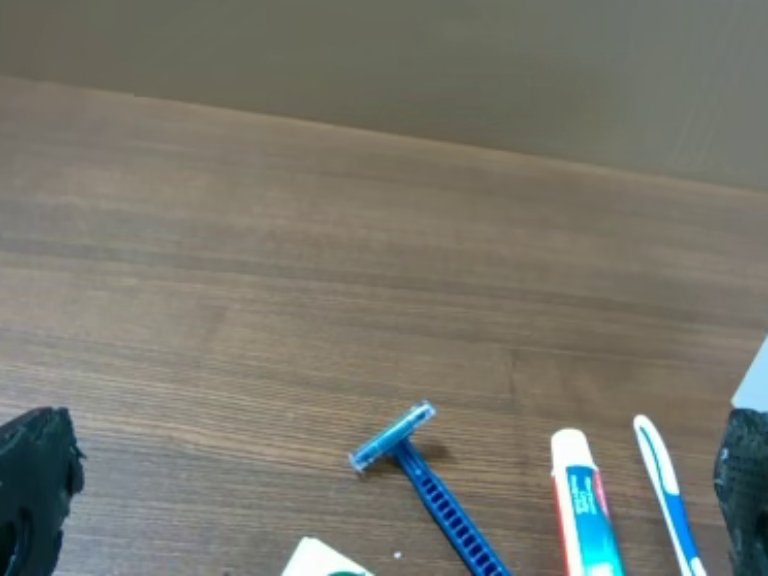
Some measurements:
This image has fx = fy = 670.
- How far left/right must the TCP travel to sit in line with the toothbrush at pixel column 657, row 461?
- 12.1 cm to the right
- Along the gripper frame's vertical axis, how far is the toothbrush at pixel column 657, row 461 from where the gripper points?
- 17.3 cm down
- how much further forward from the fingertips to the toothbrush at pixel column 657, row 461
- 15.8 cm
